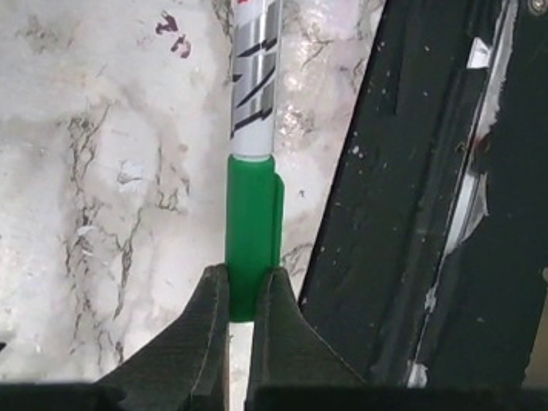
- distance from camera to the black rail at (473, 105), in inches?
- 11.8in.
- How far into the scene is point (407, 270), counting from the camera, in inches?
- 11.4in.
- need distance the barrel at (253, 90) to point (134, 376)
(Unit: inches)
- 2.6in.
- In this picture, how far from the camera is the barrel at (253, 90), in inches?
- 5.0in.
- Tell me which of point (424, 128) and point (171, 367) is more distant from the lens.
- Point (424, 128).
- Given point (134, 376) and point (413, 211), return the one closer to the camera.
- Point (134, 376).
